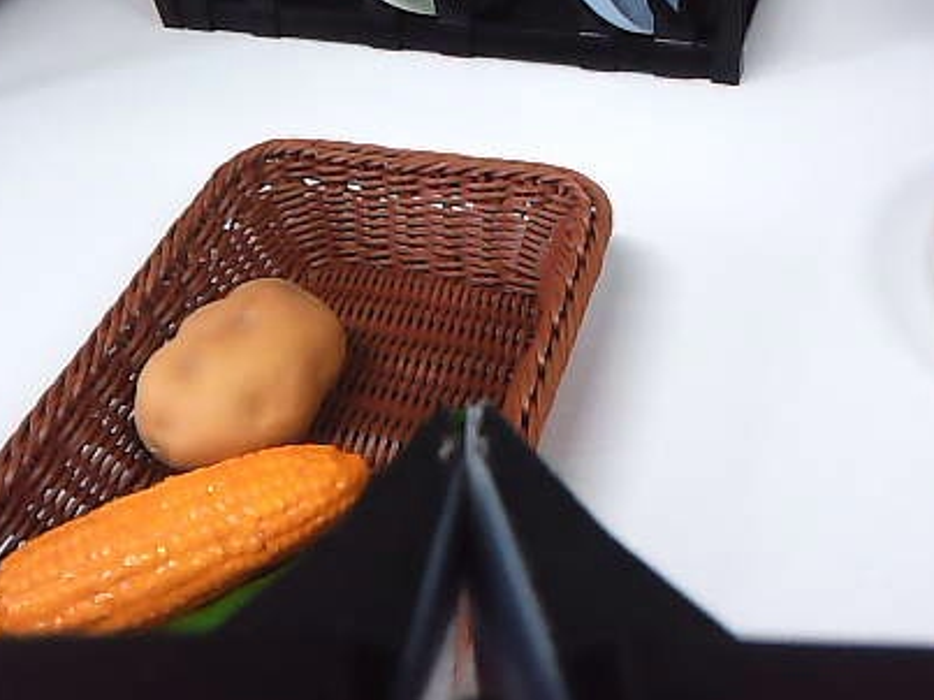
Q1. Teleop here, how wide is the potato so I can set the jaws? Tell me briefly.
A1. Maybe 8.5 centimetres.

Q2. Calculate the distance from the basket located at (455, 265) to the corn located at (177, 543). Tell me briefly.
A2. Around 18.4 centimetres.

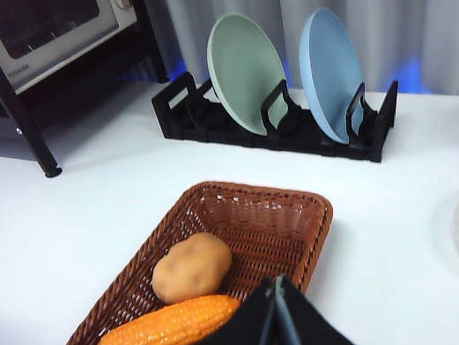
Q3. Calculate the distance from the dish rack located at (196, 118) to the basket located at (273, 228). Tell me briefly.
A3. Around 30.8 centimetres.

